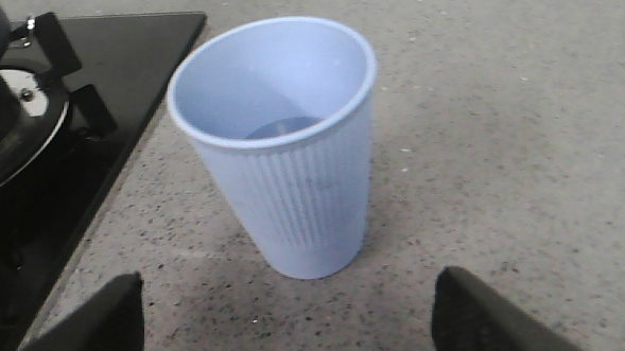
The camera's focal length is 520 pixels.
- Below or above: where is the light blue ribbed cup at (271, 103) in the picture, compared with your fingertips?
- above
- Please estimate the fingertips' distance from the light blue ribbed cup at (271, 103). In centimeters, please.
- around 14.1 centimetres
